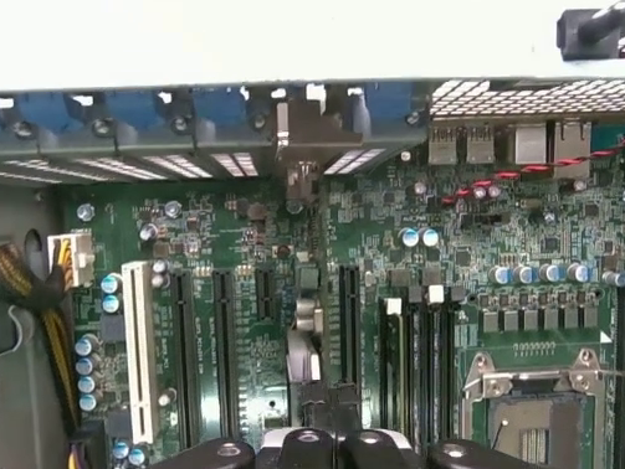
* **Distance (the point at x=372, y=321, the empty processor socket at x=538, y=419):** 102 millimetres
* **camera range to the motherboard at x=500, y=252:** 248 millimetres
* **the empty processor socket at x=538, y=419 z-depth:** 250 millimetres
